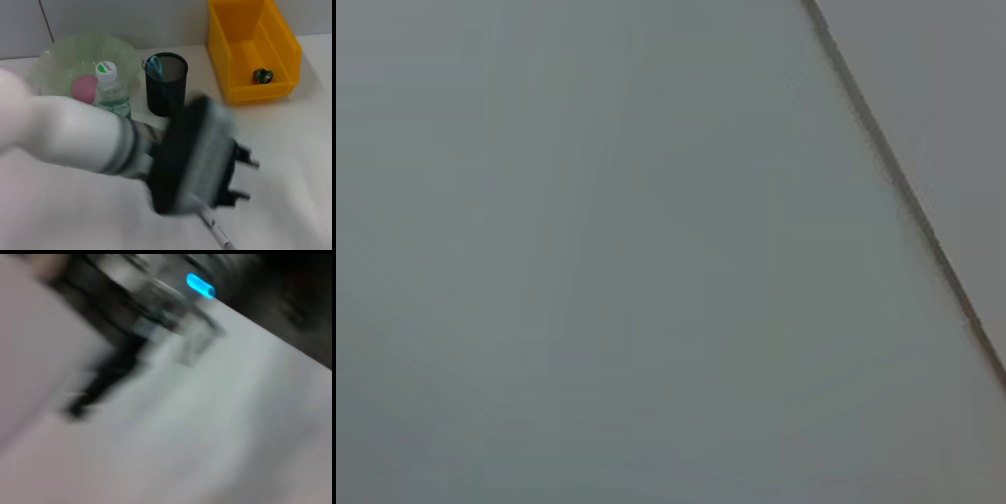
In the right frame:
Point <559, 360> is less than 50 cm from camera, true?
no
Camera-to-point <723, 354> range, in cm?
~60 cm
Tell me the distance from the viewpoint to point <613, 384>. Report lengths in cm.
~62 cm
